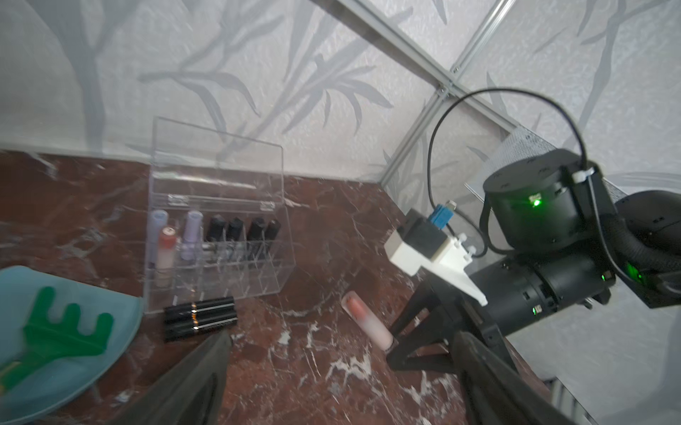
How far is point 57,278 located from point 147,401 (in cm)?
33.5

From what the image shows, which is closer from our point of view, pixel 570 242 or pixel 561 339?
pixel 570 242

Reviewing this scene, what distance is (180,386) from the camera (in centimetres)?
6.9

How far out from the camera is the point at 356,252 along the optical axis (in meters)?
0.561

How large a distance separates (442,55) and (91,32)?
0.766 metres

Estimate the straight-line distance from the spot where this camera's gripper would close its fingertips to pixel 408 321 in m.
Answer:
0.185

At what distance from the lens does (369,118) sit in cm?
72.8

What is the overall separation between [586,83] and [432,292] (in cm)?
68.0

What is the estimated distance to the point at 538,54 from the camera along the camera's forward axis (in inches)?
24.42

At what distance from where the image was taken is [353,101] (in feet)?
2.151

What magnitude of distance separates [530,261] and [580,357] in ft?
1.974

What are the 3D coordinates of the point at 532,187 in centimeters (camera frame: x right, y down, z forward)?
(14.5, -1.7, 17.9)

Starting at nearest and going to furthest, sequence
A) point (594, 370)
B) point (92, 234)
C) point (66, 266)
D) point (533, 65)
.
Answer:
point (66, 266), point (92, 234), point (594, 370), point (533, 65)

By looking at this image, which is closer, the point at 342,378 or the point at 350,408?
the point at 350,408

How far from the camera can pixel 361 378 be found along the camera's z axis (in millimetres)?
361

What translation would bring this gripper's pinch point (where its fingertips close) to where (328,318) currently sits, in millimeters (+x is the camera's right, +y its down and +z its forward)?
(-17, 119, 309)

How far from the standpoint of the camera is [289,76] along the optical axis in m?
0.520

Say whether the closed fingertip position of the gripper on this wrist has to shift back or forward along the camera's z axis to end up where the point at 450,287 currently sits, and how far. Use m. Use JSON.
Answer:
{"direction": "forward", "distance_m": 0.136}

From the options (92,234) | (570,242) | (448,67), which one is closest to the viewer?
(570,242)

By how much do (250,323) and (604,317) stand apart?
748 millimetres

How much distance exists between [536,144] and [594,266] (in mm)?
439

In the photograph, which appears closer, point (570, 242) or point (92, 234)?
point (570, 242)

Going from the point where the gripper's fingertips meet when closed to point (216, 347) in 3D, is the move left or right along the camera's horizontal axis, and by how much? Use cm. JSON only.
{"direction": "left", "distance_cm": 4.5}

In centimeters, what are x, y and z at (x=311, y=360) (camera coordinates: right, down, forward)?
(-4.0, 20.1, 34.3)

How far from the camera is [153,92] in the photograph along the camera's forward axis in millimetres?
415

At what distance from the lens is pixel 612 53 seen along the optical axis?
530mm

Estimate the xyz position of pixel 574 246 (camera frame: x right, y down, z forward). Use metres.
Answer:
(0.198, 0.028, 0.201)
